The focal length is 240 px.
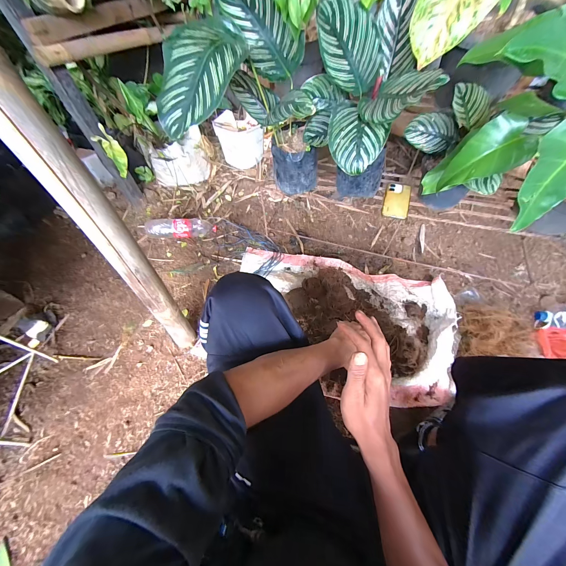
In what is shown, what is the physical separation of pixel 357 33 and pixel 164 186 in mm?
1253

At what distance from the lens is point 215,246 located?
113.6 centimetres

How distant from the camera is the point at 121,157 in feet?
3.011

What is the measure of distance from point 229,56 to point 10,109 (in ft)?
1.251

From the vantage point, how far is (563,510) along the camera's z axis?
0.249 meters

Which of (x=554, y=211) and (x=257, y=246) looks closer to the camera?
(x=554, y=211)

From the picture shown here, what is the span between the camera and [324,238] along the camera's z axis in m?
1.144

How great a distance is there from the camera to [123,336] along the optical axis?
0.878m

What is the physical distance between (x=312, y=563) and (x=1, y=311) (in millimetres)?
1245

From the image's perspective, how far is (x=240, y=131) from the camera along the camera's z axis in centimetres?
138.0

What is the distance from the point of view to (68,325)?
91.0 centimetres

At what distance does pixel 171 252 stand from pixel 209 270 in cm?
23.6

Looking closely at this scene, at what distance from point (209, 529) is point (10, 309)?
1.214 meters

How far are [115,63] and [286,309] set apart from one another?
1829mm

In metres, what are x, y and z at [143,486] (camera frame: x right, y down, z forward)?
(-0.101, 0.147, 0.174)

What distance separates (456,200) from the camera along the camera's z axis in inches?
28.71

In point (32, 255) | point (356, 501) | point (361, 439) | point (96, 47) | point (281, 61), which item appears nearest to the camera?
point (361, 439)

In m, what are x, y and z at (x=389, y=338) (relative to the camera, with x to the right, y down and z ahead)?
(0.345, 0.179, 0.781)

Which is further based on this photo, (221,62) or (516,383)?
(221,62)

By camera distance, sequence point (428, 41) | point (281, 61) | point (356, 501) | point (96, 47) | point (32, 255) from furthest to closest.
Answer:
1. point (32, 255)
2. point (96, 47)
3. point (281, 61)
4. point (428, 41)
5. point (356, 501)

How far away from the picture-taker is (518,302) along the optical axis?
3.004 feet

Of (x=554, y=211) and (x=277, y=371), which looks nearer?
(x=277, y=371)

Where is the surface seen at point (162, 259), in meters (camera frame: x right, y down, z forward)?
(-0.554, -0.110, 1.105)
